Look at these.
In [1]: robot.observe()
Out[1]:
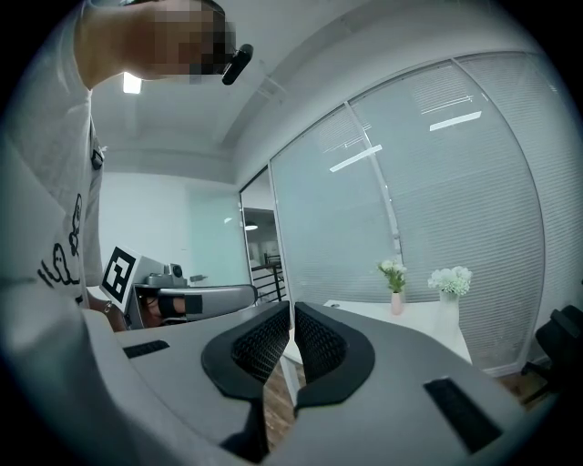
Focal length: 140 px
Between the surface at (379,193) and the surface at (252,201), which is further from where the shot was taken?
surface at (252,201)

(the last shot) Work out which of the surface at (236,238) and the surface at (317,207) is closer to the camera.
surface at (317,207)

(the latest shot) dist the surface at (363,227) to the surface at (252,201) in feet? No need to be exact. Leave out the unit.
6

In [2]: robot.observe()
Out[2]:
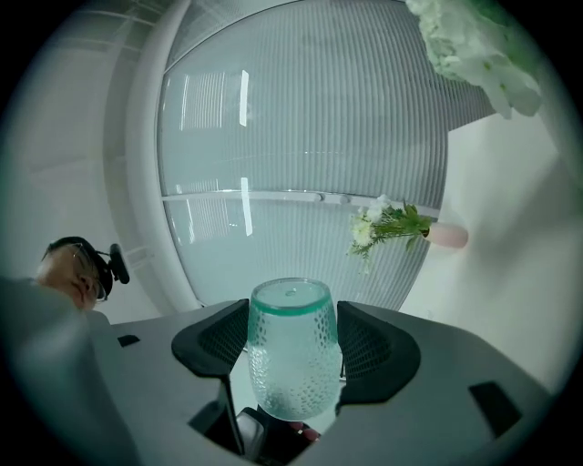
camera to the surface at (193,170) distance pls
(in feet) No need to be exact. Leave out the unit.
2

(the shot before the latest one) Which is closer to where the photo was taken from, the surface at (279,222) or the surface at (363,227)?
surface at (363,227)

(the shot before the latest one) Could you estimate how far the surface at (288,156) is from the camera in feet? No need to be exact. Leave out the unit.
5

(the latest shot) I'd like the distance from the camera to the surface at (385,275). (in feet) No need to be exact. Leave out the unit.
2

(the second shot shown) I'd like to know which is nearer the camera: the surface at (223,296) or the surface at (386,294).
surface at (386,294)

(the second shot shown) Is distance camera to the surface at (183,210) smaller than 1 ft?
No.

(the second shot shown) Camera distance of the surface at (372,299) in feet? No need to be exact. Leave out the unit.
2

